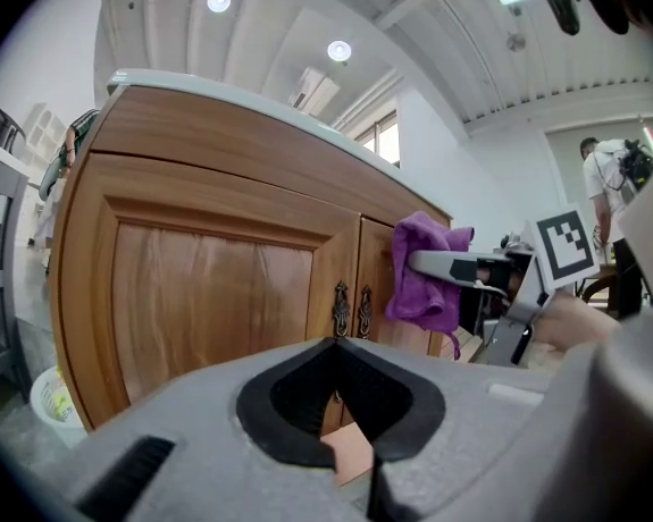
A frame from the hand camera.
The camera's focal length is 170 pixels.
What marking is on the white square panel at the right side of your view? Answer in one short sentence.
It has a black-and-white blocky square marker printed on it.
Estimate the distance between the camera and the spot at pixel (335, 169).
Roughly 6.8 in.
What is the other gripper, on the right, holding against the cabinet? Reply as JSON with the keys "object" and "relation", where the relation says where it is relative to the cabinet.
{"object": "purple cloth", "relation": "against the front of the cabinet"}
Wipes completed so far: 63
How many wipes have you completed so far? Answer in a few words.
63 wipes
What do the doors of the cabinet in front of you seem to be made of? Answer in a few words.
Brown wood
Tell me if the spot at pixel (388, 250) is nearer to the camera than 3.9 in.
No
